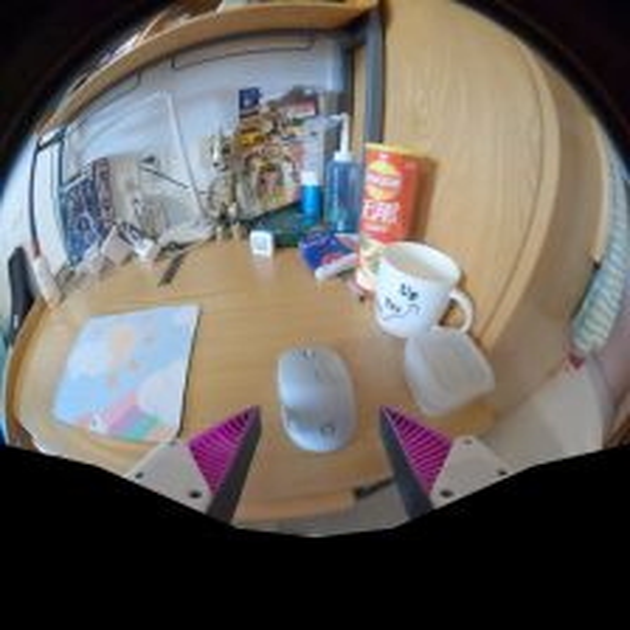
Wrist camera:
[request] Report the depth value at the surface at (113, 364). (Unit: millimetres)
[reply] 237 millimetres
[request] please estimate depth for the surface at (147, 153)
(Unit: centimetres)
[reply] 41.1 centimetres
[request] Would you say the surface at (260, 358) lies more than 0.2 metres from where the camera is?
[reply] yes
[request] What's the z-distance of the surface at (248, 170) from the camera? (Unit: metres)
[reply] 0.472 metres
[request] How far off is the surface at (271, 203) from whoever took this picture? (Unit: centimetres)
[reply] 53.6 centimetres
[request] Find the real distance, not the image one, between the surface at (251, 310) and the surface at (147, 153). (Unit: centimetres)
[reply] 55.1 centimetres
